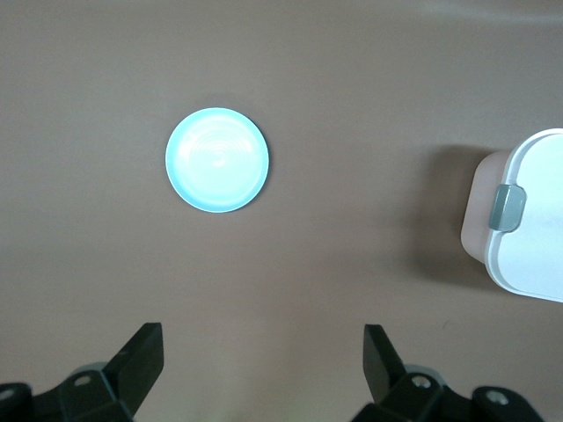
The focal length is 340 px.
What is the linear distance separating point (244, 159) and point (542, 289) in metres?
0.504

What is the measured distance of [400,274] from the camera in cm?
64.3

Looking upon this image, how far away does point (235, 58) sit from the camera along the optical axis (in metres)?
0.600

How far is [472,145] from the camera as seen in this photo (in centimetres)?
60.9

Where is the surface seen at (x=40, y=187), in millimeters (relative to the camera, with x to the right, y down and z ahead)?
(-460, -51, 638)

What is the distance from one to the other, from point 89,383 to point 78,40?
27.18 inches

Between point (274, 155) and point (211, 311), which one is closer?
point (274, 155)

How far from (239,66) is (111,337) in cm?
57.7

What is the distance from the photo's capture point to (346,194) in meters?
0.627

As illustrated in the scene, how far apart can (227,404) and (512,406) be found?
704 millimetres

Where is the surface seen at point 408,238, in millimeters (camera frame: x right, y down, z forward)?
(232, 45, 634)

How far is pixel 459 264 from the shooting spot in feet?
2.092

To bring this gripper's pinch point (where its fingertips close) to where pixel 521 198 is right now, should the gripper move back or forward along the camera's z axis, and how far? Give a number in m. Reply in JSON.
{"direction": "forward", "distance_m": 0.298}

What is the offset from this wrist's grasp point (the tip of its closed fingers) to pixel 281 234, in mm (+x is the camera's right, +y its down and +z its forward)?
(6, -26, 475)

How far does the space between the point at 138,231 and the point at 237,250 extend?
19.1 cm

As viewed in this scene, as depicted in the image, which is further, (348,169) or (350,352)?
(350,352)

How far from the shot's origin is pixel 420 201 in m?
0.625

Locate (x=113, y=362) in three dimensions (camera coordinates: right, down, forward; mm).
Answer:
(-59, 51, 117)

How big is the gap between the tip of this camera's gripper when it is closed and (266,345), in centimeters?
54.0

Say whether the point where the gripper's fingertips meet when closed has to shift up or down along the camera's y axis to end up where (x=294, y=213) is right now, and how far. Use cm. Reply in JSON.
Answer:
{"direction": "up", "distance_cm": 6.5}

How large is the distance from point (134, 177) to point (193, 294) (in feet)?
0.814

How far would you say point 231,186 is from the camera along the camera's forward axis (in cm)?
62.4

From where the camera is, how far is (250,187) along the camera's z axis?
0.621 m

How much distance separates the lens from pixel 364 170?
62.0cm

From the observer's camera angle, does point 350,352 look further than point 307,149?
Yes
